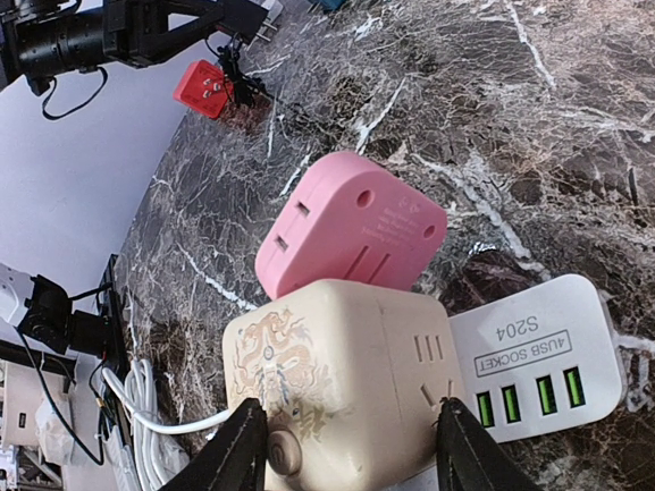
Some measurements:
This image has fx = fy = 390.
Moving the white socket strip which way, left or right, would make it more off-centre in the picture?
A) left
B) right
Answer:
B
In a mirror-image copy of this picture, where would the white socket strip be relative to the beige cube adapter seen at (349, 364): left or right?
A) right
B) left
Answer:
B
